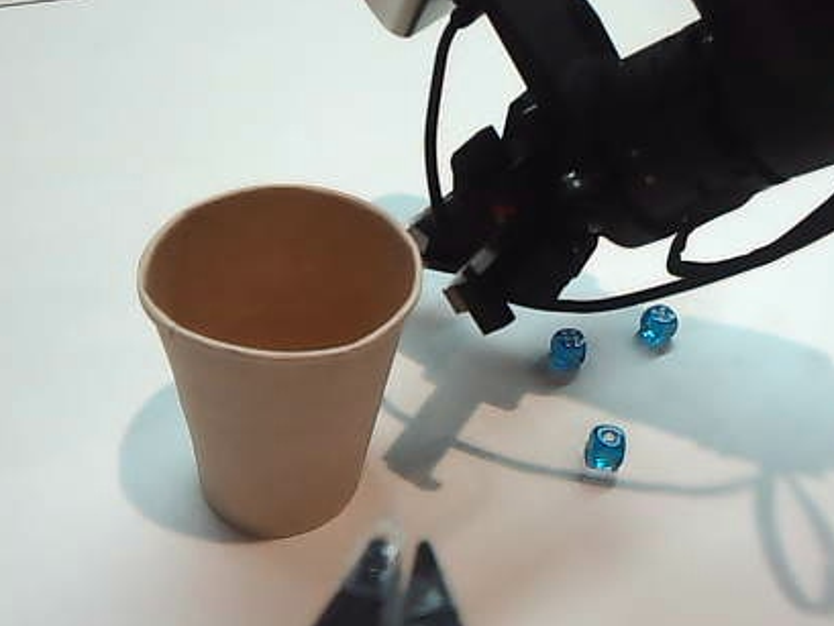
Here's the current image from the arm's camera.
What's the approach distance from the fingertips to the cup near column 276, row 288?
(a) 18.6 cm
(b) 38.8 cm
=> a
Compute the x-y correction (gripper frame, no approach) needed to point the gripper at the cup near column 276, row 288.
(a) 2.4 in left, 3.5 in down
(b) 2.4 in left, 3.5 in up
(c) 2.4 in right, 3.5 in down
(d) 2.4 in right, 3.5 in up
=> a
